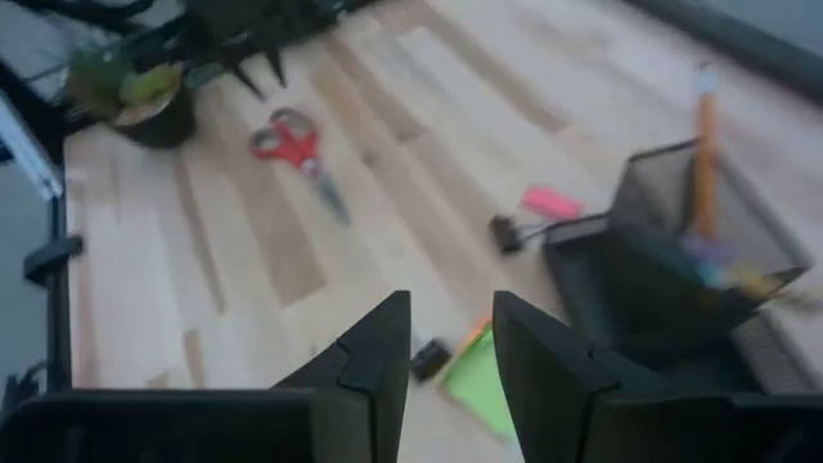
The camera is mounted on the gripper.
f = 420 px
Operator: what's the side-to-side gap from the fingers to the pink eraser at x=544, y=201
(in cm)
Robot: 11.0 centimeters to the right
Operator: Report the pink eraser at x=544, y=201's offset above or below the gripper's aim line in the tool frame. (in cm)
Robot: 5.2 centimeters down
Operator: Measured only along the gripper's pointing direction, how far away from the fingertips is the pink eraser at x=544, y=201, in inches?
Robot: about 10.8 inches
